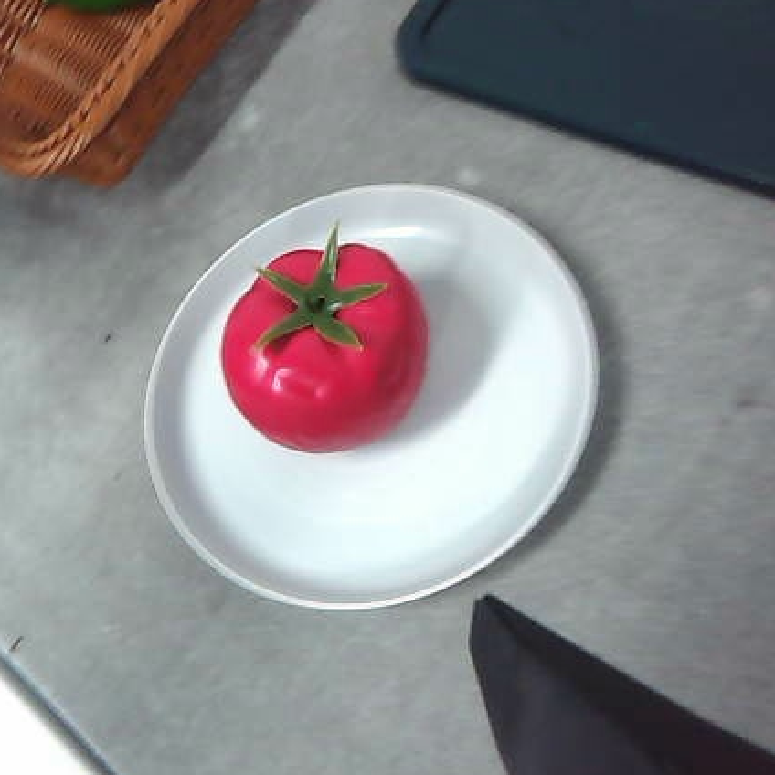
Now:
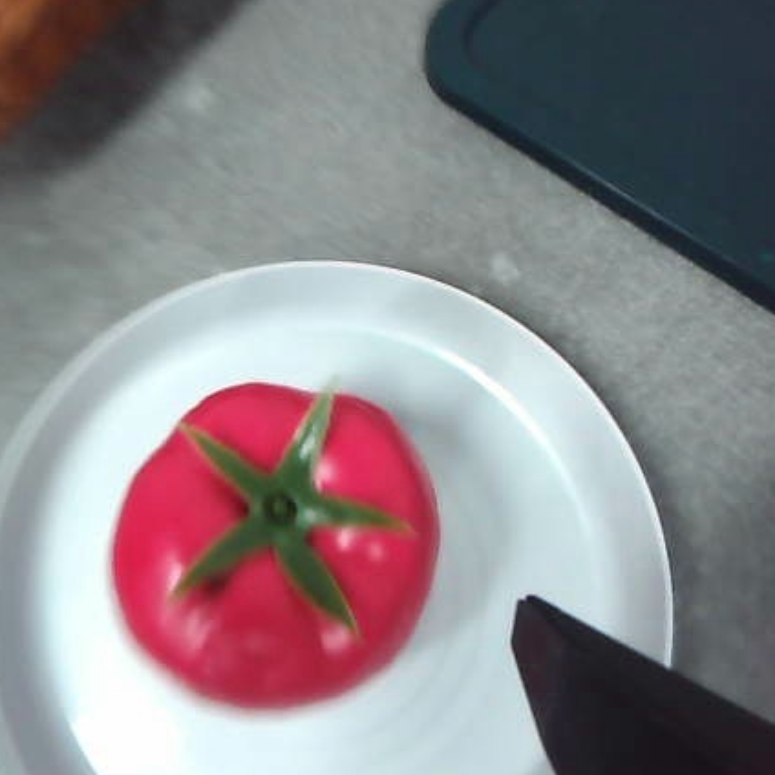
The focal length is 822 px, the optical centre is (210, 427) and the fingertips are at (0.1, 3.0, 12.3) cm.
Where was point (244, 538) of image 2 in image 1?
[295, 320]
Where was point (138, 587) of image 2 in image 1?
[239, 366]
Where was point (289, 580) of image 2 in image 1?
[323, 336]
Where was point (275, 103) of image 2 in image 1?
[303, 111]
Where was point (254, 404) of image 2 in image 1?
[297, 256]
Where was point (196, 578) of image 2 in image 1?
[266, 341]
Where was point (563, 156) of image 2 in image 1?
[498, 94]
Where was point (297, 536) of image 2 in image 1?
[327, 315]
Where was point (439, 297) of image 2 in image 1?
[420, 196]
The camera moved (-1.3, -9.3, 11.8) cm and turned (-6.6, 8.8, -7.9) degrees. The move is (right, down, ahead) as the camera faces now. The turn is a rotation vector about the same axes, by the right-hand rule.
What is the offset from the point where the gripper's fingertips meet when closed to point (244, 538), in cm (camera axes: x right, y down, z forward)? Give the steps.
Same point in image 1: (295, 320)
Lens distortion: small
Without the rotation = (295, 320) rotated by (6.6, -8.8, 7.9) degrees = (190, 227)
Disparity in y = 227 - 538 = -311 px
Pixels from centre = 227 - 427 = -200 px
Depth = (focal length · move down - pixels from centre · move ahead) / disparity = (822 · (-9.3) - (-200) · 11.8) / (-311) = (-7644.6 - (-2360)) / (-311) = -5284.6 / (-311) = 17.0 cm
Right of the camera = (x - centre x) · depth / focal length = (244 - 210) · 17.0 / 822 = 0.7 cm
Down from the camera = (y - centre y) · depth / focal length = (538 - 427) · 17.0 / 822 = 2.3 cm
Offset = (right, down, depth) - fingertips = (0.7, 2.3, 17.0) - (0.1, 3.0, 12.3) = (0.6, -0.7, 4.7) cm
Would the fingertips close on that exact spot? no
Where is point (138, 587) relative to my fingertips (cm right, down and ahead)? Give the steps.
Same point in image 1: (239, 366)
Lens distortion: small
Without the rotation = (239, 366) rotated by (6.6, -8.8, 7.9) degrees = (127, 265)
Disparity in y = 265 - 587 = -322 px
Pixels from centre = 265 - 427 = -162 px
Depth = (focal length · move down - pixels from centre · move ahead) / disparity = (822 · (-9.3) - (-162) · 11.8) / (-322) = (-7644.6 - (-1911.6)) / (-322) = -5733 / (-322) = 17.8 cm
Right of the camera = (x - centre x) · depth / focal length = (138 - 210) · 17.8 / 822 = -1.6 cm
Down from the camera = (y - centre y) · depth / focal length = (587 - 427) · 17.8 / 822 = 3.5 cm
Offset = (right, down, depth) - fingertips = (-1.6, 3.5, 17.8) - (0.1, 3.0, 12.3) = (-1.7, 0.5, 5.5) cm
Would the fingertips close on that exact spot? no
